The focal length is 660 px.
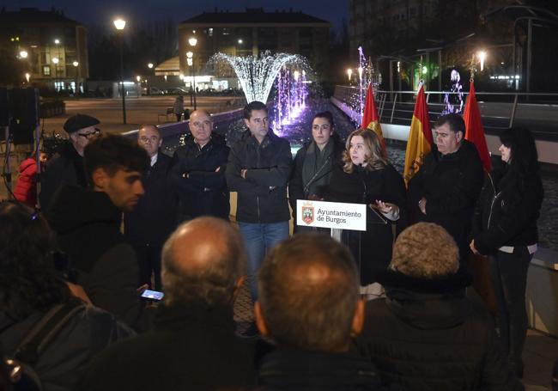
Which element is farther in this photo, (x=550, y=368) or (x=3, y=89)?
(x=3, y=89)

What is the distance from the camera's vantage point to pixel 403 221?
5.86m

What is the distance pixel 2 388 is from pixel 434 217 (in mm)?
4574

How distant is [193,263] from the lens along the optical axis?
2.21 metres

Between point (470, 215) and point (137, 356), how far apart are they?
14.3 feet

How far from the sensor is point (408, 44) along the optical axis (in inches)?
2338

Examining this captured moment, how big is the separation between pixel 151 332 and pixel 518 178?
3557mm

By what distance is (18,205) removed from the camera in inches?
110

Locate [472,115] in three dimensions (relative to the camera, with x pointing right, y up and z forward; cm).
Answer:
(236, 97, 800)

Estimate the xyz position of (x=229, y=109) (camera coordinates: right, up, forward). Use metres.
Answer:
(-3.49, 6.08, 46.44)

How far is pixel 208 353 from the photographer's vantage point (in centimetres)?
206

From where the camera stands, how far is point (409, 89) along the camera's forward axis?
5325cm

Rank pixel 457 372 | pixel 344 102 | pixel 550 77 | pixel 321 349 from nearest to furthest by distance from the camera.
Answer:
1. pixel 321 349
2. pixel 457 372
3. pixel 550 77
4. pixel 344 102

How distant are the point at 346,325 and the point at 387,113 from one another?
31.0 metres

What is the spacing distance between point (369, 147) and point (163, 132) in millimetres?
16180

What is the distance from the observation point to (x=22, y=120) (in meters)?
8.80

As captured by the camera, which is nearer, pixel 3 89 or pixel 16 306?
pixel 16 306

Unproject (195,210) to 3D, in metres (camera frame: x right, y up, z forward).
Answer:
(-0.83, -0.15, 6.50)

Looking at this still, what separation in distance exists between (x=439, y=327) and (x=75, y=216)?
1798 millimetres

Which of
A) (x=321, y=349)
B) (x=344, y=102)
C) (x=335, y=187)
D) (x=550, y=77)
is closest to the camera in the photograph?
(x=321, y=349)

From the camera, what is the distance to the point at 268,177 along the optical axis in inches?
250

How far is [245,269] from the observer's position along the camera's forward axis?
2.35 m

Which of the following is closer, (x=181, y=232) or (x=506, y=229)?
(x=181, y=232)
